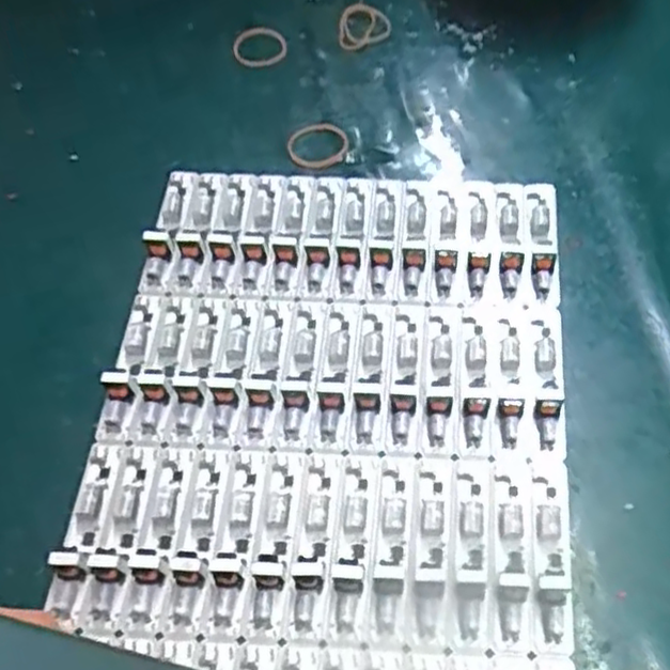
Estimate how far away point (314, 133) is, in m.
0.379
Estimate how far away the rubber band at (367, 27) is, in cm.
42.5
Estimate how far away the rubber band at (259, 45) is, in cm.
41.8
